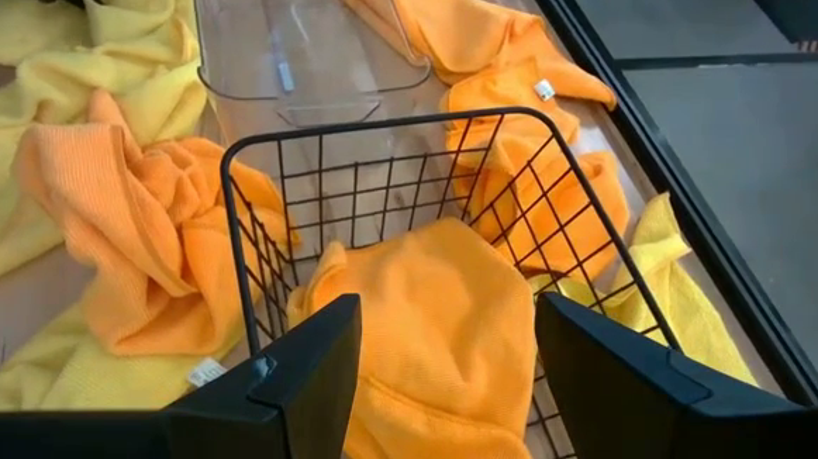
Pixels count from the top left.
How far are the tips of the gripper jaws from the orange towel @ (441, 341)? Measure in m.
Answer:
My estimate: 0.219 metres.
